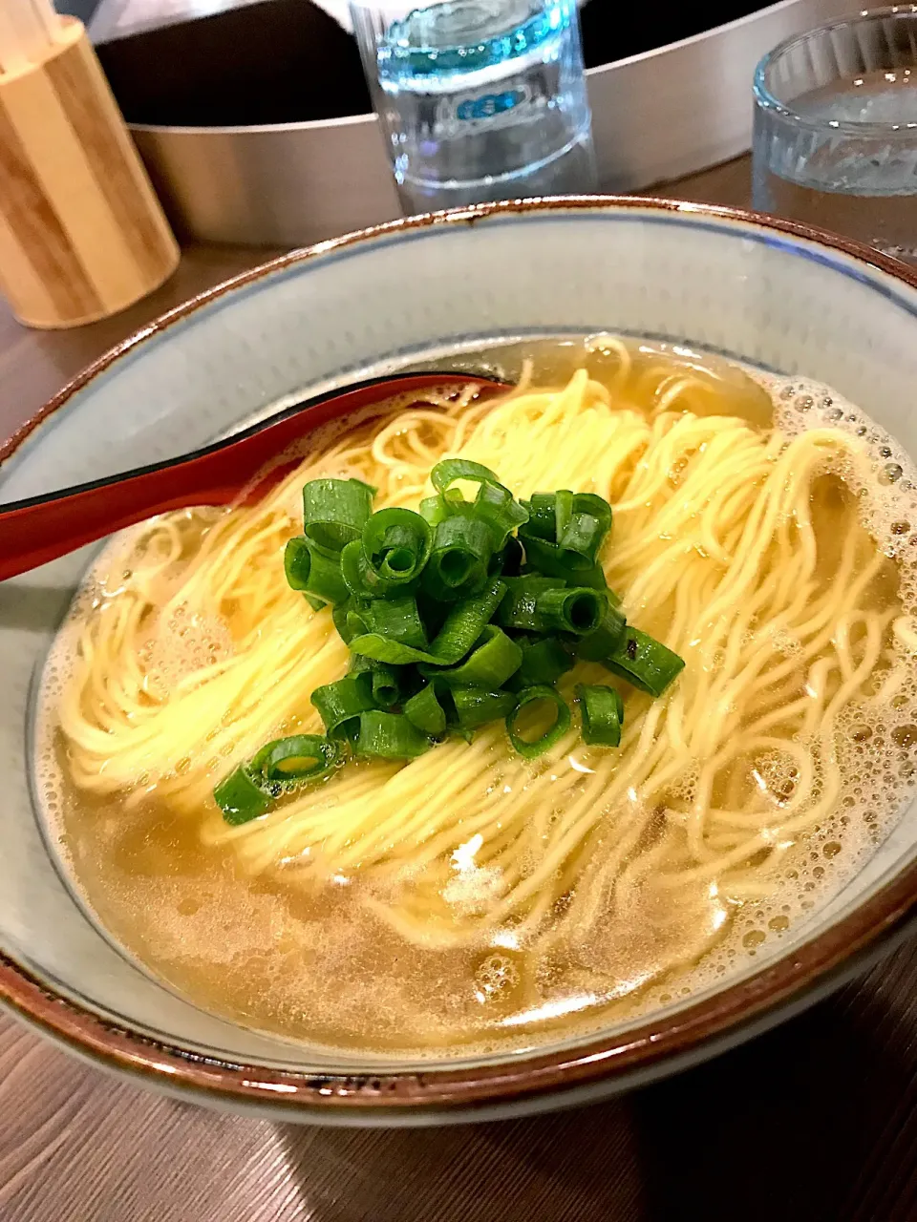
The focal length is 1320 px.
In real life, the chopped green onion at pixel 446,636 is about 3.1 cm long.
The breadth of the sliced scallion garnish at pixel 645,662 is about 1.0 cm.
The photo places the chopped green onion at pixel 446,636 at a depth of 25.1 cm.
